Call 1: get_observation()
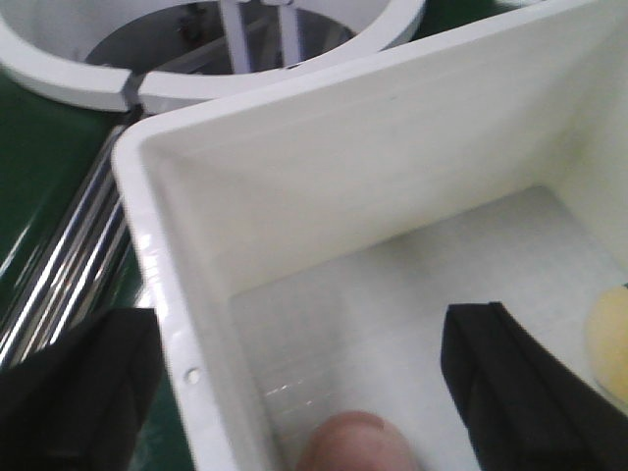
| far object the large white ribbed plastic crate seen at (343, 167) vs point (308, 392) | point (308, 392) |
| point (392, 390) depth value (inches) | 15.2 |
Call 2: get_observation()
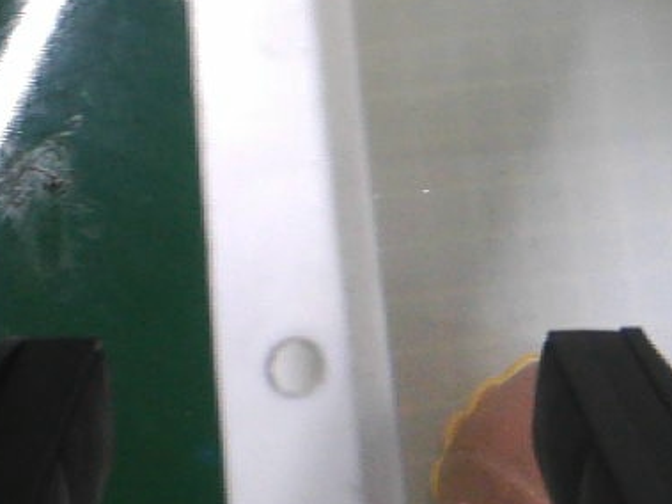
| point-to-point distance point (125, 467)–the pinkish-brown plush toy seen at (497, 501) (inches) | 5.4 |
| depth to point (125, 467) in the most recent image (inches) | 12.8 |
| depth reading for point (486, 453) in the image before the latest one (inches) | 3.5 |
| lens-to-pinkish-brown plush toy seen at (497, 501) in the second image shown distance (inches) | 10.5 |
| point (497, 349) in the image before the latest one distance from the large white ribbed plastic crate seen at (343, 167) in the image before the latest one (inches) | 9.6 |
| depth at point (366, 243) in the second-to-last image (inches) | 17.6 |
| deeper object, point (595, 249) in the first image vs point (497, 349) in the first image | point (595, 249) in the first image |
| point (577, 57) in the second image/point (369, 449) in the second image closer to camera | point (369, 449) in the second image |
